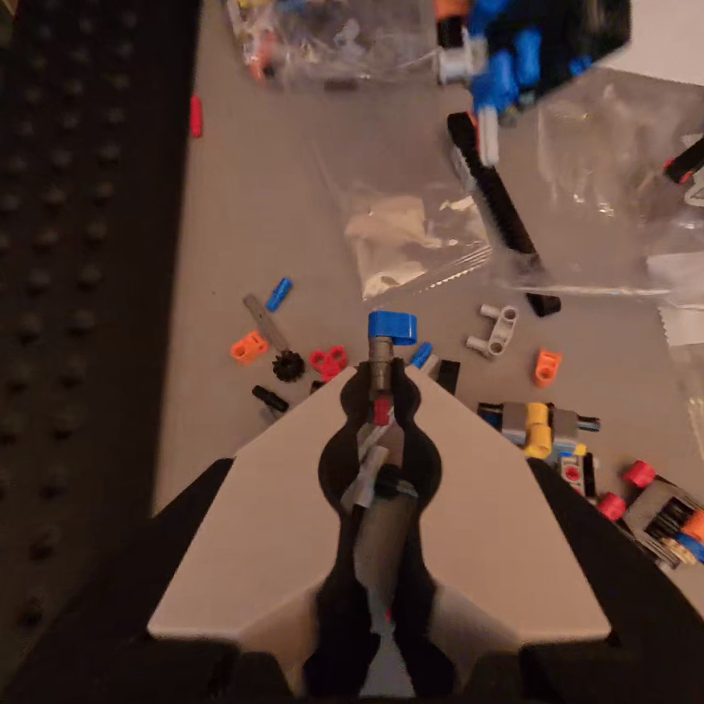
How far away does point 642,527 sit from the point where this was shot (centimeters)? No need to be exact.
15cm
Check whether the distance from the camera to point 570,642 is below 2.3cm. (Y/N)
N
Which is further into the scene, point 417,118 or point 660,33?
point 417,118
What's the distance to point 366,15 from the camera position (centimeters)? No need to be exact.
27cm
